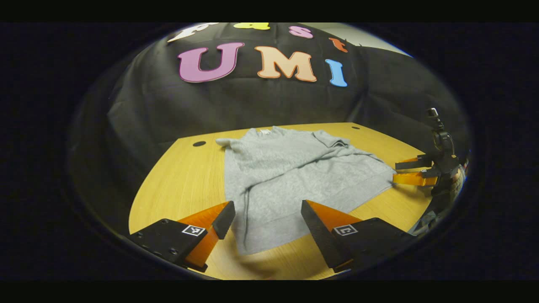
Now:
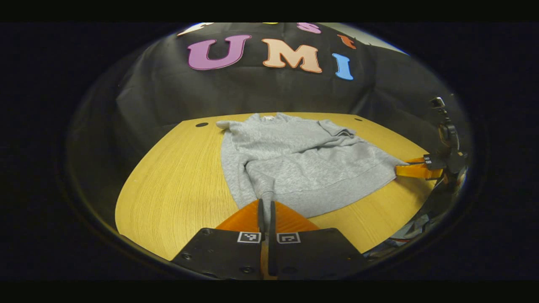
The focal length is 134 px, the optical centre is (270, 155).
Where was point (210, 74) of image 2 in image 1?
[203, 87]
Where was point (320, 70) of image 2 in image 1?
[314, 79]
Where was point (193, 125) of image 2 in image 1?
[190, 144]
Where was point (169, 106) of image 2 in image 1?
[163, 122]
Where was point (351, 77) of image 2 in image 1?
[345, 84]
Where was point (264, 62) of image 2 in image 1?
[259, 73]
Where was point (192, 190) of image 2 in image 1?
hidden
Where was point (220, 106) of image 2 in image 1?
[215, 121]
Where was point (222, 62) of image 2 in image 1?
[215, 73]
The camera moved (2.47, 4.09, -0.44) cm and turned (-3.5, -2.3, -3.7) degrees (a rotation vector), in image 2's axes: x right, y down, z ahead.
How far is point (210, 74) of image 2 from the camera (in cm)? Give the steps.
In image 1: (203, 87)
Lens distortion: too large to triangulate
Depth by eye: about 53.7 cm
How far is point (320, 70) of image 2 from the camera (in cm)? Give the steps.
In image 1: (314, 79)
Lens distortion: too large to triangulate
Depth by eye: about 59.6 cm
